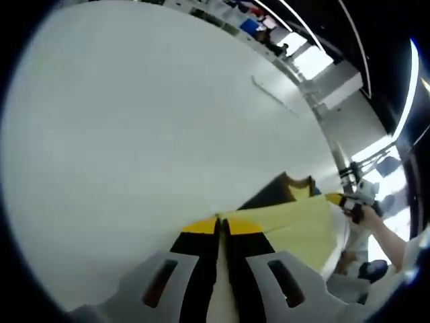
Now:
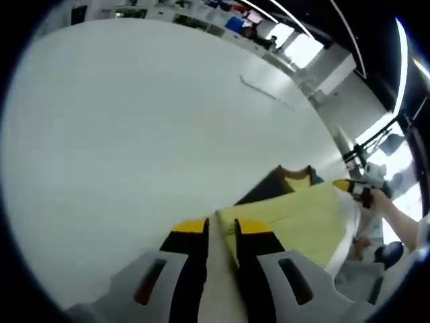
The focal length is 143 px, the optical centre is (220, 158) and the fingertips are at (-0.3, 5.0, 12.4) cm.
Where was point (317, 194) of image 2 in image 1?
[314, 205]
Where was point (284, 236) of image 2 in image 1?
[281, 243]
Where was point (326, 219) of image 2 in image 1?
[320, 230]
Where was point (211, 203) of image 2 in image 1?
[212, 205]
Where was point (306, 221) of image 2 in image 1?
[303, 231]
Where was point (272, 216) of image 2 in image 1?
[272, 223]
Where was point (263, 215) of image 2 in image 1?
[263, 222]
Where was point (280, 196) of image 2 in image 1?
[282, 204]
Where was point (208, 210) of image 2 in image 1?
[208, 212]
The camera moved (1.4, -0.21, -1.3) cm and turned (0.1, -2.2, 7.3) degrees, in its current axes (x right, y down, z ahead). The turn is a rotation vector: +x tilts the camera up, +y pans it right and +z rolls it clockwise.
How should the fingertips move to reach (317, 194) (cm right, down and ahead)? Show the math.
Same point in image 1: (314, 205)
Lens distortion: too large to triangulate
Estimated depth ~ 24.4 cm
Right of the camera ~ 20.4 cm
Down from the camera ~ 7.7 cm
Offset = (right, down, depth) - fingertips = (20.4, 7.7, 24.4) - (-0.3, 5.0, 12.4) = (20.7, 2.7, 12.0) cm
Would closing now pinch that exact spot? no
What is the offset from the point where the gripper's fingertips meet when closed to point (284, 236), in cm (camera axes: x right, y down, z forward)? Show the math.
Same point in image 1: (281, 243)
Lens distortion: too large to triangulate
Estimated depth ~ 15.2 cm
Right of the camera ~ 8.3 cm
Down from the camera ~ 10.2 cm
Offset = (right, down, depth) - fingertips = (8.3, 10.2, 15.2) - (-0.3, 5.0, 12.4) = (8.6, 5.2, 2.8) cm
Would closing now pinch that exact spot? no
